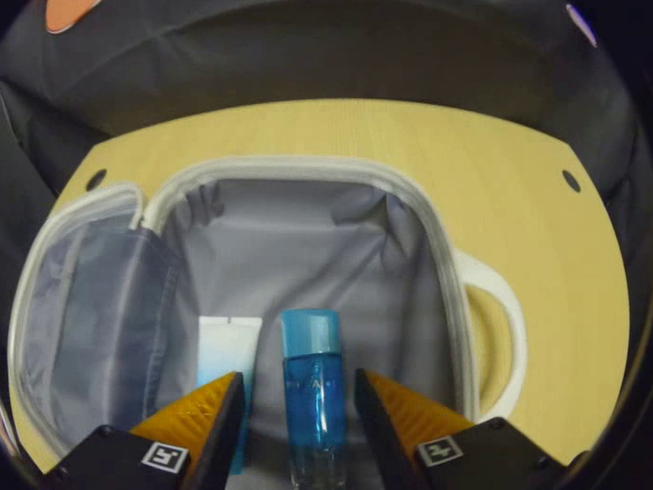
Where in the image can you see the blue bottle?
[313,401]

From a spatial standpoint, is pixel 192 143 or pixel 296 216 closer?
pixel 296 216

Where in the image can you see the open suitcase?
(448, 278)

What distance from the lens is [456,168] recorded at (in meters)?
0.37

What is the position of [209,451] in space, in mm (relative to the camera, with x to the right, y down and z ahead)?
(-34, 71, 69)

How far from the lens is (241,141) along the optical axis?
0.37 meters

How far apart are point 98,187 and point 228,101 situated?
275mm

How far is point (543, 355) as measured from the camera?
22.8 centimetres

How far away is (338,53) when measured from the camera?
443 millimetres

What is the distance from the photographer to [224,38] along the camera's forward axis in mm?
366

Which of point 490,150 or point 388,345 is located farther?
point 490,150

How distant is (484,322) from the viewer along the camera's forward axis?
242 millimetres

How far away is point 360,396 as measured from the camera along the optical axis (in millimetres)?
133

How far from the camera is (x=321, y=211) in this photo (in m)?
0.25

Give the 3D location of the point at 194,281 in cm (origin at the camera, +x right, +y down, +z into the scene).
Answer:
(-10.4, 3.2, 23.0)

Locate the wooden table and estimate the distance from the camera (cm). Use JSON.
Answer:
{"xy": [523, 175], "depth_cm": 36.9}

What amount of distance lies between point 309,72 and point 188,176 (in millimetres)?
398

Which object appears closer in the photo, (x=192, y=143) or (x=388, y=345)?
(x=388, y=345)

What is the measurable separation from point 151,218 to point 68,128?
15.06 inches

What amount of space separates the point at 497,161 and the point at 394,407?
16.21 inches

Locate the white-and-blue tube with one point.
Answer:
(226, 346)
